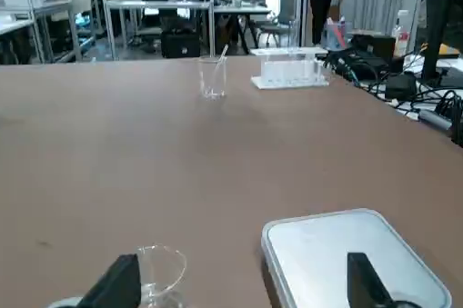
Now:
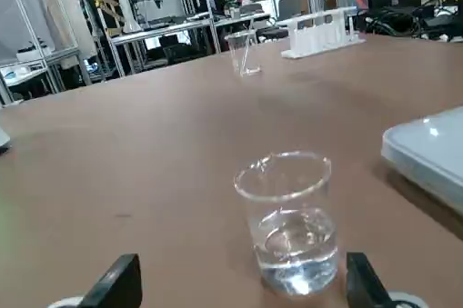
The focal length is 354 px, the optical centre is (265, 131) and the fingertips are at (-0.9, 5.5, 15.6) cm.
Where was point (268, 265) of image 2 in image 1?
out of view
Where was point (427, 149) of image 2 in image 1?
[286, 253]
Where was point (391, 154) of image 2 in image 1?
[263, 246]
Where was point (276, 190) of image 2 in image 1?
[150, 278]
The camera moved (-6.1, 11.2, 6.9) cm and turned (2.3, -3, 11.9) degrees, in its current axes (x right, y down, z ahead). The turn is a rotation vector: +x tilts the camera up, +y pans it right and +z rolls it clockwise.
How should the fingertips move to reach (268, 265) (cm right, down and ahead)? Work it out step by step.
In image 1: out of view, so can't triangulate
Depth by eye ~ 20.8 cm
Right of the camera = (x - centre x) * depth / focal length = (268 - 265) * 20.8 / 354 = 0.2 cm
Down from the camera = (y - centre y) * depth / focal length = (265 - 131) * 20.8 / 354 = 7.9 cm
Offset = (right, down, depth) - fingertips = (0.2, 7.9, 20.8) - (-0.9, 5.5, 15.6) = (1.1, 2.4, 5.2) cm
If I closed now, would that point be between the fingertips? no
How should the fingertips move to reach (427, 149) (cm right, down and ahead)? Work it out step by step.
In image 1: (286, 253)
Lens distortion: small
With the camera's turn undone = (286, 253) rotated by (-2.3, 3, -11.9) degrees = (332, 261)
Shift in y = 261 - 149 = 112 px
Pixels from centre = 261 - 131 = 130 px
Depth = (focal length * move down - pixels from centre * move ahead) / shift = (354 * 11.2 - 130 * 6.9) / 112 = (3964.8 - 897) / 112 = 3067.8 / 112 = 27.4 cm
Right of the camera = (x - centre x) * depth / focal length = (427 - 265) * 27.4 / 354 = 12.5 cm
Down from the camera = (y - centre y) * depth / focal length = (149 - 131) * 27.4 / 354 = 1.4 cm
Offset = (right, down, depth) - fingertips = (12.5, 1.4, 27.4) - (-0.9, 5.5, 15.6) = (13.4, -4.1, 11.8) cm
If I closed now, would that point be between the fingertips? no
